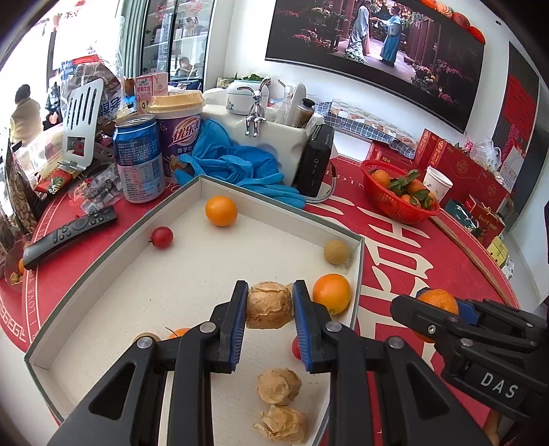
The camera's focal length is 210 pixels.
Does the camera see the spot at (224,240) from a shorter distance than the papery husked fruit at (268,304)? No
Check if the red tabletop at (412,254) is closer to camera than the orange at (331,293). No
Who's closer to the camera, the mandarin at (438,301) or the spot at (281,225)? mandarin at (438,301)
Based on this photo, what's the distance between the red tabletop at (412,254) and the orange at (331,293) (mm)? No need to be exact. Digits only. 189
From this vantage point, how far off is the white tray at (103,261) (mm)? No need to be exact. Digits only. 141
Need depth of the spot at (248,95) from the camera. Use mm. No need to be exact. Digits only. 232
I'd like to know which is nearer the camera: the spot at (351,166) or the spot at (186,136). spot at (186,136)
